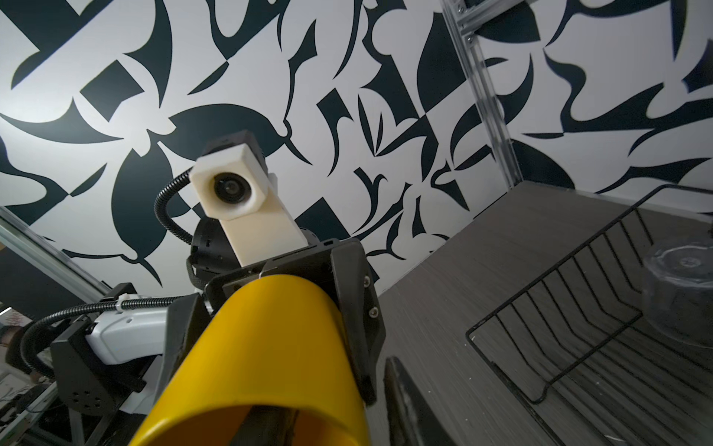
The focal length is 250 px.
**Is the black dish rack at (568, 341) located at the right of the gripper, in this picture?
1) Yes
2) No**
1)

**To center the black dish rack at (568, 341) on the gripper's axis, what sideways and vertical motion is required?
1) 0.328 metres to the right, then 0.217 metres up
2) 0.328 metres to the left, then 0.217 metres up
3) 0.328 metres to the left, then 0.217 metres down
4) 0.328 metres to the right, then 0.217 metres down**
4)

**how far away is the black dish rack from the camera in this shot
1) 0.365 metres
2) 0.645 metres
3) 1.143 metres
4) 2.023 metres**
1)

